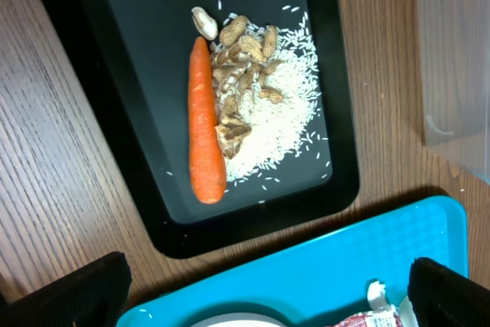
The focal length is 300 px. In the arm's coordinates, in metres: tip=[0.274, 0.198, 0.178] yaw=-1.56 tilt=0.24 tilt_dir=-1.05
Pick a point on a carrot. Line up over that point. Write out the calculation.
Carrot: pixel (206, 155)
Going straight down, the gripper lands at: (229, 143)
Error right in the image ≈ -0.019 m
Error up in the image ≈ -0.010 m
Image right, in the arm's axes = (cos(yaw), sin(yaw)) = (cos(-1.56), sin(-1.56)) = (0.011, -1.000)
Image up, in the arm's axes = (-sin(yaw), cos(yaw)) = (1.000, 0.011)
Move = error right · image right + error up · image up = -0.019 · (0.011, -1.000) + (-0.010) · (1.000, 0.011) = (-0.010, 0.019) m
New position = tip + move = (0.274, 0.198) + (-0.010, 0.019) = (0.264, 0.217) m
Length of the move = √((-0.010)² + 0.019²) = 0.021 m
Lined up before the move (within 0.02 m)? 0.021 ≥ 0.02, so no
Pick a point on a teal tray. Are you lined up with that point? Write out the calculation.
Teal tray: pixel (300, 286)
Going straight down, the gripper lands at: (229, 143)
Error right in the image ≈ 0.079 m
Error up in the image ≈ -0.185 m
Image right, in the arm's axes = (cos(yaw), sin(yaw)) = (cos(-1.56), sin(-1.56)) = (0.011, -1.000)
Image up, in the arm's axes = (-sin(yaw), cos(yaw)) = (1.000, 0.011)
Move = error right · image right + error up · image up = 0.079 · (0.011, -1.000) + (-0.185) · (1.000, 0.011) = (-0.184, -0.081) m
New position = tip + move = (0.274, 0.198) + (-0.184, -0.081) = (0.090, 0.117) m
Length of the move = √((-0.184)² + (-0.081)²) = 0.201 m
Lined up (within 0.02 m)? 0.201 ≥ 0.02, so no
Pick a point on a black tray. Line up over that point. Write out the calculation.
Black tray: pixel (127, 37)
Going straight down, the gripper lands at: (229, 143)
Error right in the image ≈ -0.073 m
Error up in the image ≈ 0.080 m
Image right, in the arm's axes = (cos(yaw), sin(yaw)) = (cos(-1.56), sin(-1.56)) = (0.011, -1.000)
Image up, in the arm's axes = (-sin(yaw), cos(yaw)) = (1.000, 0.011)
Move = error right · image right + error up · image up = -0.073 · (0.011, -1.000) + 0.080 · (1.000, 0.011) = (0.079, 0.074) m
New position = tip + move = (0.274, 0.198) + (0.079, 0.074) = (0.353, 0.272) m
Length of the move = √(0.079² + 0.074²) = 0.108 m
Lined up before the move (within 0.02 m)? 0.108 ≥ 0.02, so no
